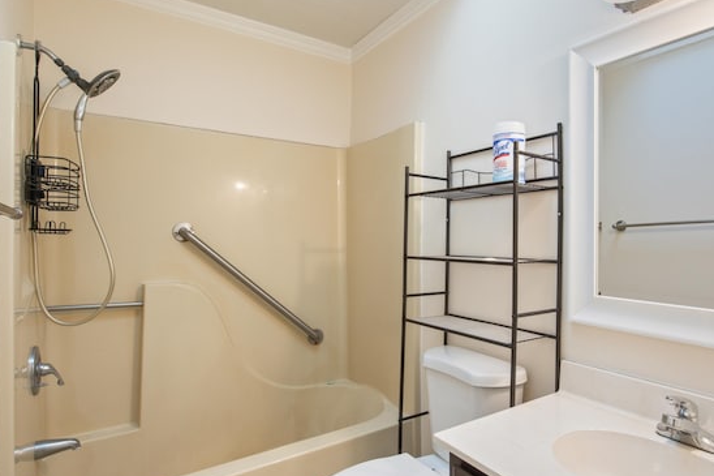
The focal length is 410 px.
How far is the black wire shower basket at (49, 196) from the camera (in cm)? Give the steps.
Endpoints: (52, 156), (52, 234)
Real size ≈ 28.7 cm
Size in the image = 234 - 156 = 78 px
Distance = focal length × real size / size in the image = 410 × 28.7 / 78 = 150.9 cm
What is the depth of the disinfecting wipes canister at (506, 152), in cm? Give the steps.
Endpoints: (509, 121), (509, 180)
Real size ≈ 17.9 cm
Size in the image = 180 - 121 = 59 px
Distance = focal length × real size / size in the image = 410 × 17.9 / 59 = 124.4 cm
